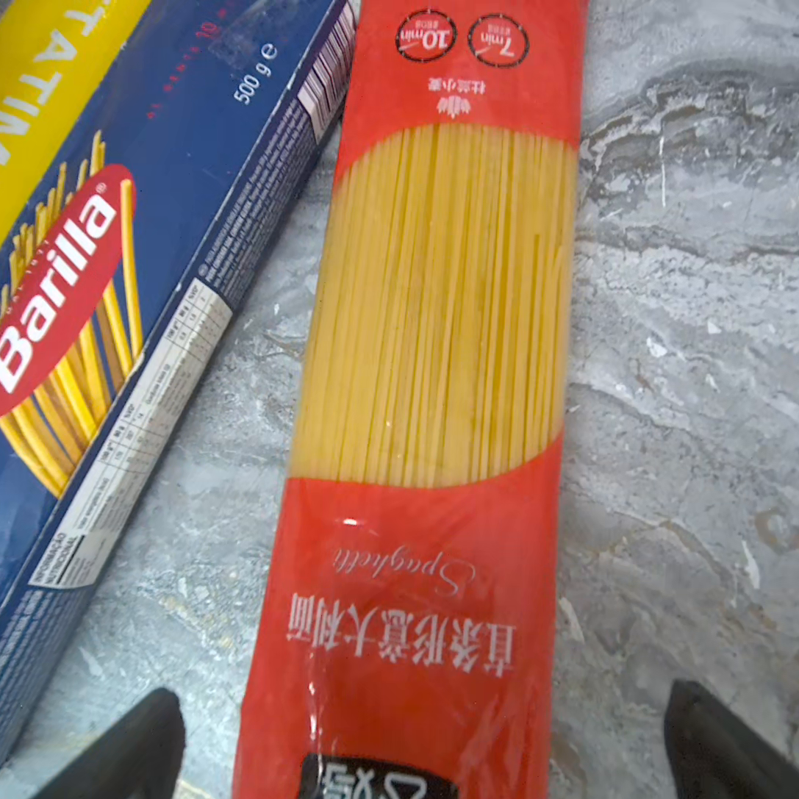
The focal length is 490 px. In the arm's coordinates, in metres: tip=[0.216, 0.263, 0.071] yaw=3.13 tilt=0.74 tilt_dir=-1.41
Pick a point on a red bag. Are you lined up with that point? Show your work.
Red bag: pixel (434, 305)
Where the gripper would land, going straight down: (429, 683)
Offset right in the picture ≈ 0.003 m
Offset up in the picture ≈ 0.097 m
Picture right, in the arm's axes = (cos(yaw), sin(yaw)) = (cos(3.13), sin(3.13)) = (-1.000, 0.012)
Picture up, in the arm's axes = (-sin(yaw), cos(yaw)) = (-0.012, -1.000)
Move = offset right × picture right + offset up × picture up = 0.003 × (-1.000, 0.012) + 0.097 × (-0.012, -1.000) = (-0.004, -0.097) m
Goal = tip + move = (0.216, 0.263) + (-0.004, -0.097) = (0.212, 0.166) m
Length of the move = √((-0.004)² + (-0.097)²) = 0.097 m
Lined up (within 0.02 m)? 0.097 ≥ 0.02, so no
